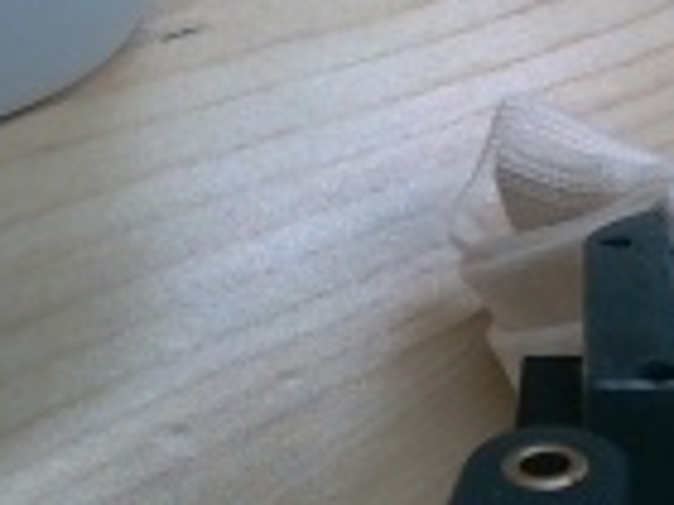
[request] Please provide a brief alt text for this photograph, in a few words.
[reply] Pale fabric item beside a dark gripper
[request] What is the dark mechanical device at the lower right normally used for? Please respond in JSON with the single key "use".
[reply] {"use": "gripping and moving objects"}
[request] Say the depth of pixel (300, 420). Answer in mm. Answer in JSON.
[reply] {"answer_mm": 145}
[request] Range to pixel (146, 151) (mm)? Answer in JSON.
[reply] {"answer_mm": 159}
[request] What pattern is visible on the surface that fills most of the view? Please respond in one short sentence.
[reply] The surface shows diagonal streaks of wood grain.
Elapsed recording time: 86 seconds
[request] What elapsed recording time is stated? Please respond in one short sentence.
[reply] The stated elapsed recording time is 86 seconds.
